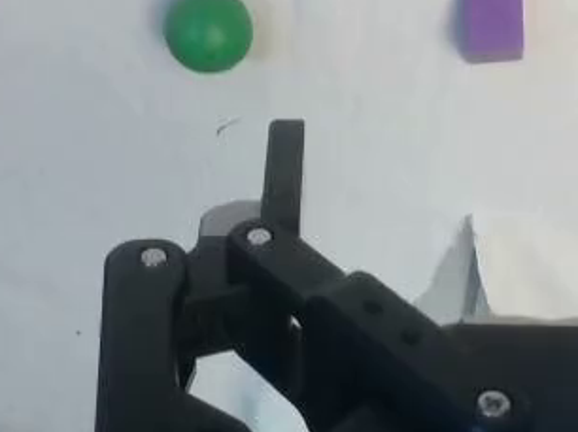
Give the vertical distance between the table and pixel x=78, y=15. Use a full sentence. Measured up from the table, pixel x=78, y=15 is at 0.0 centimeters.
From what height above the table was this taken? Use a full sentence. The lens's height over the table is 50.7 centimeters.
